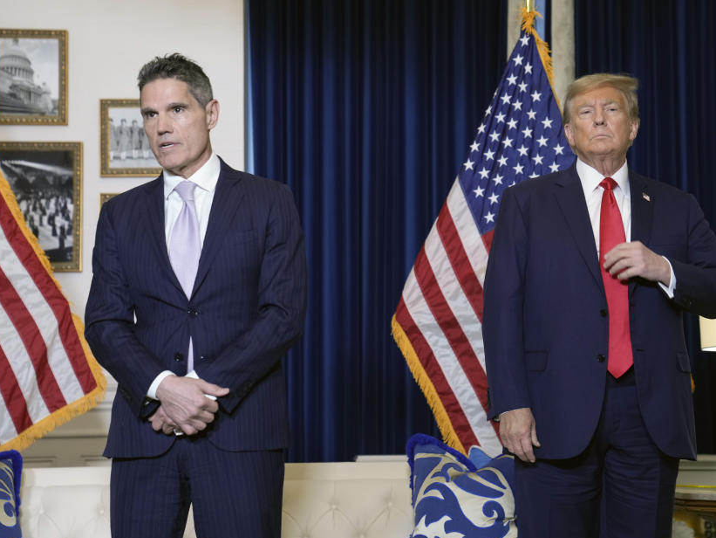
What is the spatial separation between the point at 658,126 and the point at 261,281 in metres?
3.13

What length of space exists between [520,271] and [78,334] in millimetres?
1788

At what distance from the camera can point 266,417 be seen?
198 centimetres

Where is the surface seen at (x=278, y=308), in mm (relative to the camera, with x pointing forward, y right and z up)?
(2012, -171, -86)

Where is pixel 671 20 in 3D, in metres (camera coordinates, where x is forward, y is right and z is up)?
(4.67, 1.58, 1.25)

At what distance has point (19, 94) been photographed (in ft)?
15.0

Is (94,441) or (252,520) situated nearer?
(252,520)

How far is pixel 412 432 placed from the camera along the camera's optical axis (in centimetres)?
451

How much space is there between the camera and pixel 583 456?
2.08 meters

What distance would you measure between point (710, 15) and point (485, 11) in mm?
1120

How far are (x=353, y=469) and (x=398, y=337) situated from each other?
66 cm

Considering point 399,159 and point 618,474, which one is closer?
point 618,474

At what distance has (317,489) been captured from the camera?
2951 mm

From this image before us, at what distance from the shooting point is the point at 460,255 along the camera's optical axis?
3.61 metres

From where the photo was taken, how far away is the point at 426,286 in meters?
3.59

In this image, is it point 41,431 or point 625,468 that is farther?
point 41,431

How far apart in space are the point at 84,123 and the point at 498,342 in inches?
121

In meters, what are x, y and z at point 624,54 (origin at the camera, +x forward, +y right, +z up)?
(4.68, 1.34, 1.08)

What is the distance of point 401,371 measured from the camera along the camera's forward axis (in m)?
4.51

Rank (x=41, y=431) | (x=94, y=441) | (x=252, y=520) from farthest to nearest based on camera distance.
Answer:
(x=94, y=441) → (x=41, y=431) → (x=252, y=520)

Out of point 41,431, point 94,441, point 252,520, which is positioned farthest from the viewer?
point 94,441

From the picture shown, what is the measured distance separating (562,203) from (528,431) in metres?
0.57

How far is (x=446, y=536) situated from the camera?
2634 millimetres
